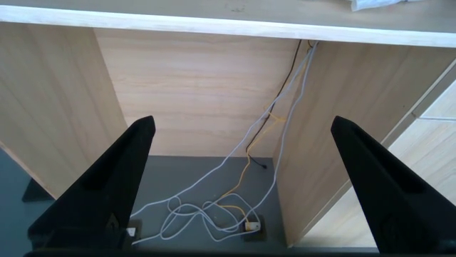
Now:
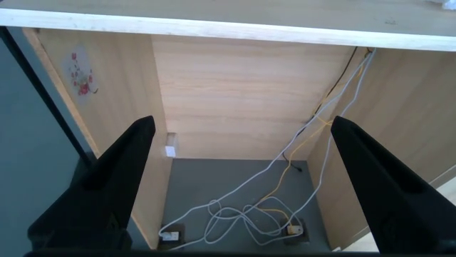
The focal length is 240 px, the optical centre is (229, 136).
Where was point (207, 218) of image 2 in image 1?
[165, 214]
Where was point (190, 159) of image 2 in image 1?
[156, 156]
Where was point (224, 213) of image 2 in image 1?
[183, 210]
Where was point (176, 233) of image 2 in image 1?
[133, 229]
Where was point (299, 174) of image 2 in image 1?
[263, 171]
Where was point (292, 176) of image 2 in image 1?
[255, 173]
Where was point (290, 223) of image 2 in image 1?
[246, 220]
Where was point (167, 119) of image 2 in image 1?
[125, 116]
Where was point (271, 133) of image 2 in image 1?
[232, 130]
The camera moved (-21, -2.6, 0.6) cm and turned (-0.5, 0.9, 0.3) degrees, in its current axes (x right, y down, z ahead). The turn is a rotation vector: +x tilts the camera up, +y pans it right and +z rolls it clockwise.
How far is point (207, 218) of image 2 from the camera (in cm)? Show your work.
Same point in image 1: (165, 214)
Lens distortion: small
Without the rotation = (165, 214) rotated by (0.5, -0.9, -0.3) degrees = (162, 212)
Disparity in x = 162 - 207 = -45 px
Pixels from centre = 162 - 229 = -67 px
Depth = (focal length * move right - pixels from centre * move ahead) / disparity = (240 * (-21) - (-67) * 0.6) / (-45) = (-5040 - (-40.2)) / (-45) = -4999.8 / (-45) = 111.1 cm
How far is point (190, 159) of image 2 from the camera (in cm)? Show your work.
Same point in image 1: (156, 156)
Lens distortion: small
Without the rotation = (156, 156) rotated by (0.5, -0.9, -0.3) degrees = (152, 154)
Disparity in x = 152 - 190 = -38 px
Pixels from centre = 152 - 229 = -77 px
Depth = (focal length * move right - pixels from centre * move ahead) / disparity = (240 * (-21) - (-77) * 0.6) / (-38) = (-5040 - (-46.2)) / (-38) = -4993.8 / (-38) = 131.4 cm
